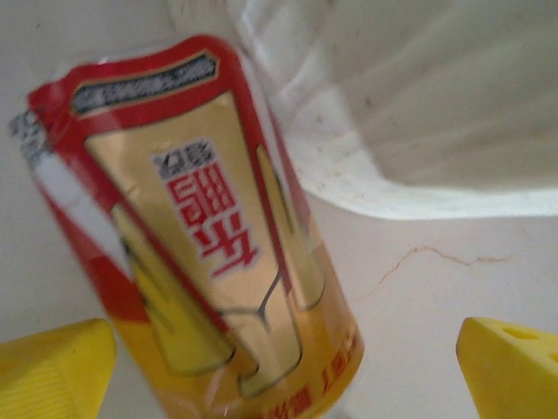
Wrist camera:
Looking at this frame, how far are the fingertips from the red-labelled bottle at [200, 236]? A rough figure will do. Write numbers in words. four centimetres
